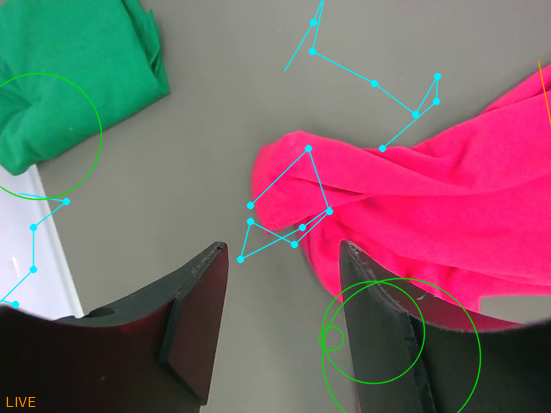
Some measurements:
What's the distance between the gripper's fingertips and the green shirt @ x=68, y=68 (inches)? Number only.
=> 13.0
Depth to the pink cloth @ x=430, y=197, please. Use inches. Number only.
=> 10.3
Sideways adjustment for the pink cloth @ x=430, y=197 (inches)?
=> 4.6 right
